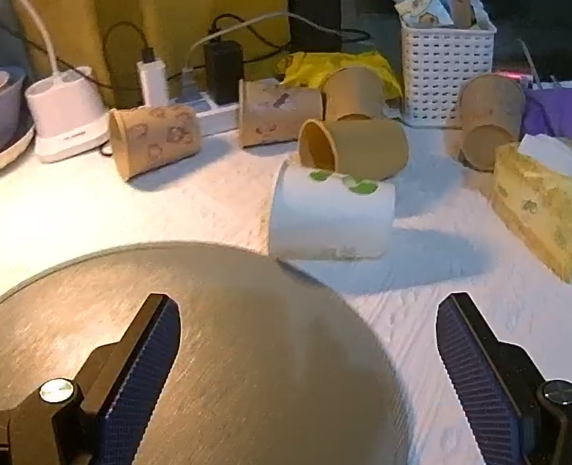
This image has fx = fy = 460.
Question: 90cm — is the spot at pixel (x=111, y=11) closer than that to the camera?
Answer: Yes.

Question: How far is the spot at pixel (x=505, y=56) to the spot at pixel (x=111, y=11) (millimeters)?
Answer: 471

